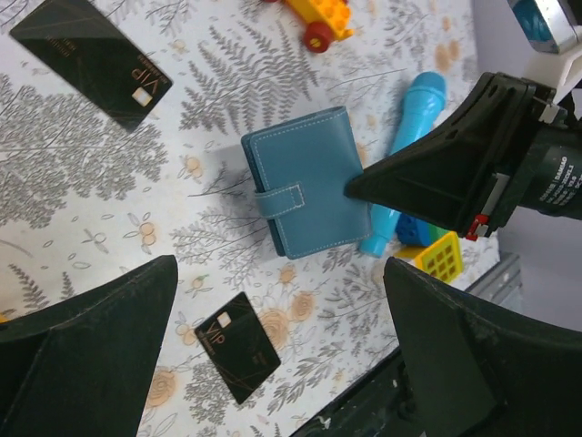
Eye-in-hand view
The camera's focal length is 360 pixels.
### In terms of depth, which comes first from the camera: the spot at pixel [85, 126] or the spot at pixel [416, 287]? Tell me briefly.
Should be the spot at pixel [416, 287].

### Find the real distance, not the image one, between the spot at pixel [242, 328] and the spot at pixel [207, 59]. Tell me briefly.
Roughly 224 millimetres in a straight line.

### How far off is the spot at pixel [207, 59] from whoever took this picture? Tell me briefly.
About 284 millimetres from the camera.

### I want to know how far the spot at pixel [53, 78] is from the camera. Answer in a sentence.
The spot at pixel [53, 78] sits about 220 millimetres away.

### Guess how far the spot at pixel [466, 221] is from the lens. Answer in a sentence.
It's about 237 millimetres away.

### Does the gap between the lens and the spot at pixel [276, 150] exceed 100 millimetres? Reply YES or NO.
YES

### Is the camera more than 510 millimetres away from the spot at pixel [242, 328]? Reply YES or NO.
NO

